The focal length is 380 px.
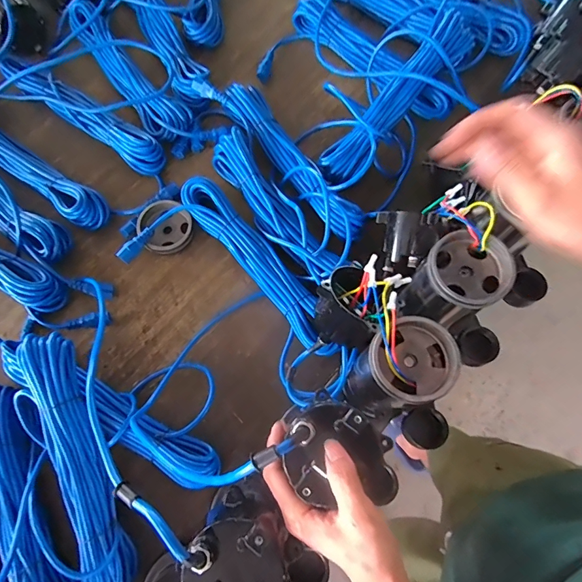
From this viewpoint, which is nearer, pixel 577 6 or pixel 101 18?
pixel 577 6

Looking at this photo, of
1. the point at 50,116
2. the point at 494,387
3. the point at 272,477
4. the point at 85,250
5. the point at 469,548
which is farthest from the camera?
the point at 494,387

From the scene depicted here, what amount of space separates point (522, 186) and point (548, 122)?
4.8 centimetres

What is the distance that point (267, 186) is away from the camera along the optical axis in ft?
2.069

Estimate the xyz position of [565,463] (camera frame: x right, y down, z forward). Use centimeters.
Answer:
(38.3, 24.4, 54.1)

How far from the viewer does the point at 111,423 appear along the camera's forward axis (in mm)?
489

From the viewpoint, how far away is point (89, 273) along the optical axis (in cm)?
63.7

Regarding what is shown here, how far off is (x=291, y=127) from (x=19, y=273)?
53.4 cm

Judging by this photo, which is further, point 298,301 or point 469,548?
point 298,301

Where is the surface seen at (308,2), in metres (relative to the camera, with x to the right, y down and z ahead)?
(0.031, -0.539, 0.767)

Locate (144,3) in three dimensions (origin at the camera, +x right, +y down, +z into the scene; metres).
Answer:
(-0.281, -0.543, 0.759)

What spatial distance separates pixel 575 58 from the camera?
2.009 feet

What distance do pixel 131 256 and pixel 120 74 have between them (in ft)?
1.209

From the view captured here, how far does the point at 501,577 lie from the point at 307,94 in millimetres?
777

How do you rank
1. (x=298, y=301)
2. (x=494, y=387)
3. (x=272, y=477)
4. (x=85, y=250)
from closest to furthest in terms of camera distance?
(x=272, y=477), (x=298, y=301), (x=85, y=250), (x=494, y=387)

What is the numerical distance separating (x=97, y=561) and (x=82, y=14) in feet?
3.046

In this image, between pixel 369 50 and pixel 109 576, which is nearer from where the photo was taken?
pixel 109 576

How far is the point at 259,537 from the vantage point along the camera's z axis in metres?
0.295

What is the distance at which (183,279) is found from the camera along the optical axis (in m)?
0.628

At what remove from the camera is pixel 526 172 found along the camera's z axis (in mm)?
293

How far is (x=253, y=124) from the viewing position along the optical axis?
2.205 ft

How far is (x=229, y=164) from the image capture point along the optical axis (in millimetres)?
642

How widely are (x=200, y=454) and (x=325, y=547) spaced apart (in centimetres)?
24.6
